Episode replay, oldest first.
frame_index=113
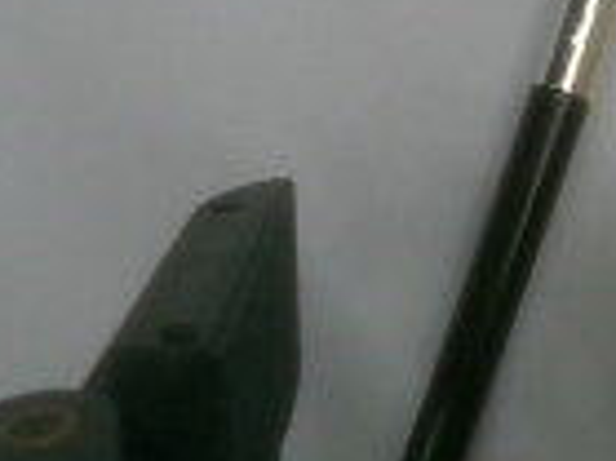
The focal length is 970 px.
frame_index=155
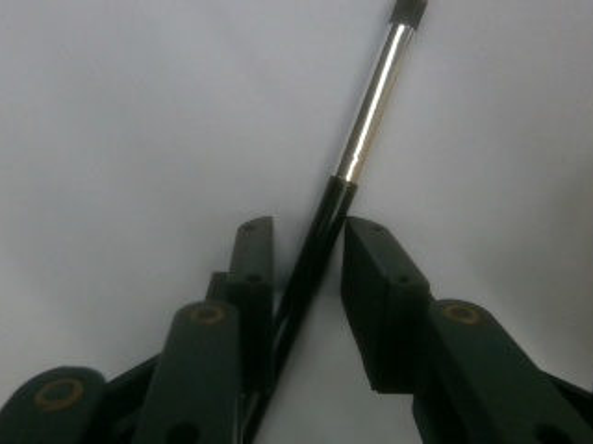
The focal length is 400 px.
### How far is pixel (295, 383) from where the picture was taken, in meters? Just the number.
0.119

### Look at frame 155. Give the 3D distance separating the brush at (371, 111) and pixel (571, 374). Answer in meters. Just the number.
0.094

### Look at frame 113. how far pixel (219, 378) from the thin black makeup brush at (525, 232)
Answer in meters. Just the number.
0.063

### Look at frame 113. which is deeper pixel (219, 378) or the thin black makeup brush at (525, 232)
thin black makeup brush at (525, 232)

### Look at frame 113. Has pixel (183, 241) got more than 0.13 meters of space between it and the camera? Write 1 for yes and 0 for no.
0

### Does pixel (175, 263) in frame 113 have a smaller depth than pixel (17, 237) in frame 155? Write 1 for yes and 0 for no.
1

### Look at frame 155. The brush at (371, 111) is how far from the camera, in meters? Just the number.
0.111

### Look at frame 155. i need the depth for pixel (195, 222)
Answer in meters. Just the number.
0.114

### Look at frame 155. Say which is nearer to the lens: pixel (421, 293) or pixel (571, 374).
pixel (421, 293)

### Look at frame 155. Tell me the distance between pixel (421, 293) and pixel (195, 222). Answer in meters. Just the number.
0.068

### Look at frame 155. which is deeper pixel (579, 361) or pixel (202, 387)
pixel (579, 361)

